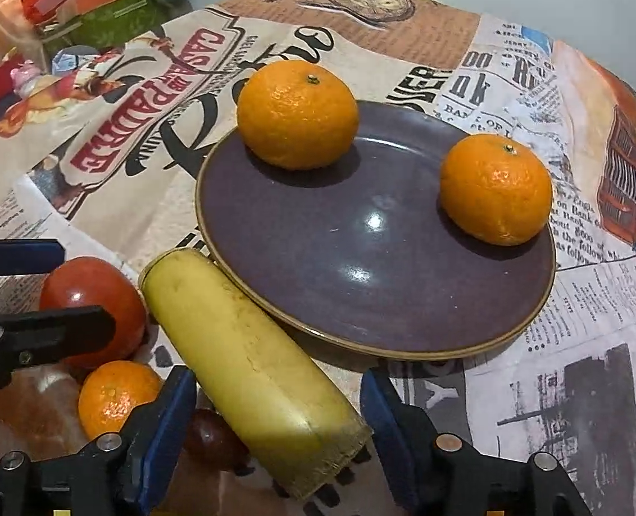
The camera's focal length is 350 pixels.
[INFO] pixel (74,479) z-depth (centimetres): 4.9
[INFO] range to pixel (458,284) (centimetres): 15.4
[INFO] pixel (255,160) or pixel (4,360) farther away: pixel (255,160)
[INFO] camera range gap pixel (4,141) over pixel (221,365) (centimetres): 12.1
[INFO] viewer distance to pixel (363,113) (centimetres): 22.5
